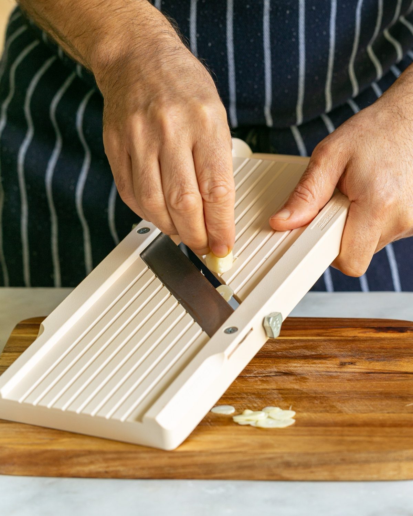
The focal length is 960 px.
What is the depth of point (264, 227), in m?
0.650
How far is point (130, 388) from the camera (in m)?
0.572
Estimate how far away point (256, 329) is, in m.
0.587
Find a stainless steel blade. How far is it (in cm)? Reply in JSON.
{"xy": [187, 283], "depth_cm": 62.6}
